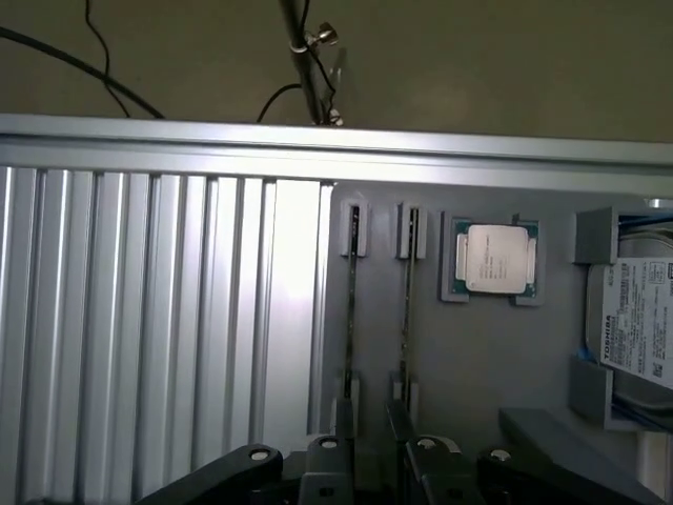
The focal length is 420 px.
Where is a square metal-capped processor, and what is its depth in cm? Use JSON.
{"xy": [496, 260], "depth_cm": 25.4}
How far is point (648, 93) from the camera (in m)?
1.103
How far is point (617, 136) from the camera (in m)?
1.098
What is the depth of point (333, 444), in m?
0.103
